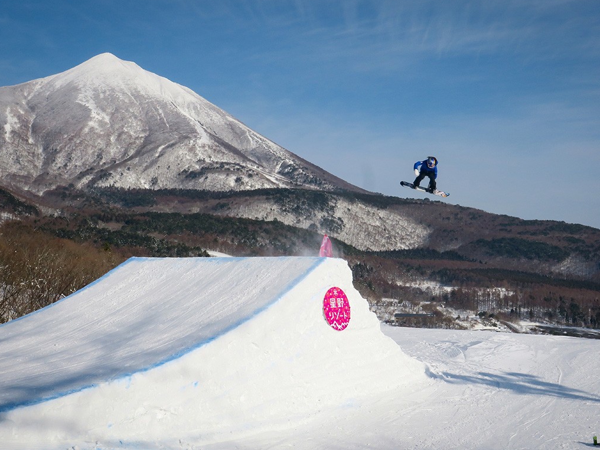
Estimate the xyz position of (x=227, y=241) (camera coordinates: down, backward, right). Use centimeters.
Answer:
(201, -6562, -867)

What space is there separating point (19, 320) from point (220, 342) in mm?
5775

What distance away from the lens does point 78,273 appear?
24.3m

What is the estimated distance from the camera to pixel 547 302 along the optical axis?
247 ft

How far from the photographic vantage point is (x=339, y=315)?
10518 millimetres

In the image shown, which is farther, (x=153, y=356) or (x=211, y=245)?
(x=211, y=245)

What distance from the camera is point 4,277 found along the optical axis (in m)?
20.9

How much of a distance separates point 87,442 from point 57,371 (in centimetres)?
172

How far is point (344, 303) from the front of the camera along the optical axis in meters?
10.7

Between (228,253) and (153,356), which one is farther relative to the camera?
(228,253)

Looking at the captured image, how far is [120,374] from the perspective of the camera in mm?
7564

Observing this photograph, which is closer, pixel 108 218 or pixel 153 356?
pixel 153 356

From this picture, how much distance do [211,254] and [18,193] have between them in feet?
134

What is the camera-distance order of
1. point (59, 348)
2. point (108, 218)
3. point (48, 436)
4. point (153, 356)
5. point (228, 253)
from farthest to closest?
point (108, 218) → point (228, 253) → point (59, 348) → point (153, 356) → point (48, 436)

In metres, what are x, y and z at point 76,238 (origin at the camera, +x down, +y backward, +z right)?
(1.07, -44.20, -17.86)

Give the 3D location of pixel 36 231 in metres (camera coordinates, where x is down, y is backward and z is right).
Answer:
(0.43, -34.12, -16.22)

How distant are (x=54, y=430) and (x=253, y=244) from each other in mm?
60542

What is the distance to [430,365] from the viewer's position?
13.1 metres

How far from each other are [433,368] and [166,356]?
7022mm

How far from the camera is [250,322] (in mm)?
8976

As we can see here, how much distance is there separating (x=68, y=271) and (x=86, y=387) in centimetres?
1808

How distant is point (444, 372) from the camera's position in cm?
1268

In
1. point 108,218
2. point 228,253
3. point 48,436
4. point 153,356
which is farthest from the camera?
point 108,218
